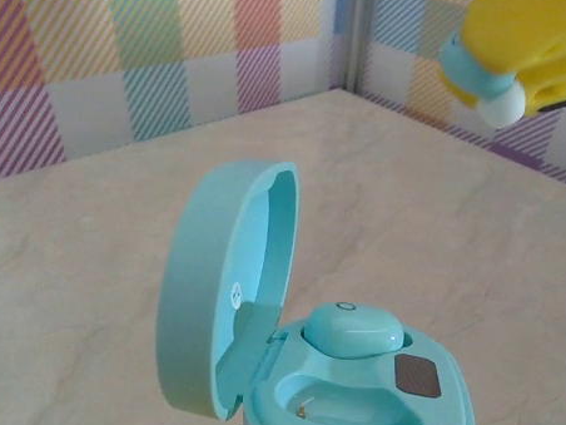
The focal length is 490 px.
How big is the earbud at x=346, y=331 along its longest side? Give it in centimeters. about 2.1 centimeters
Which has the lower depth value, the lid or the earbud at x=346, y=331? the lid
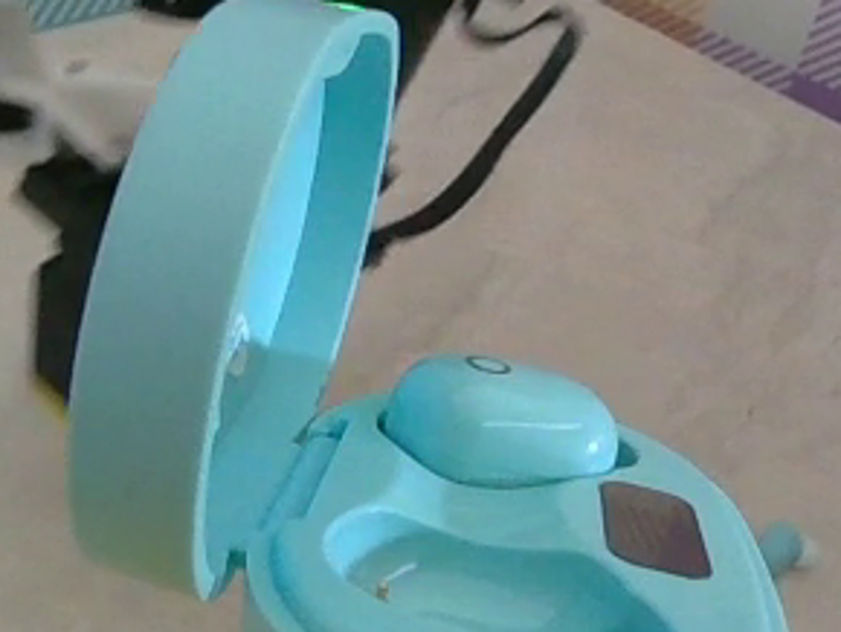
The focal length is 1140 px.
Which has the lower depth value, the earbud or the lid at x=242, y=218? the lid
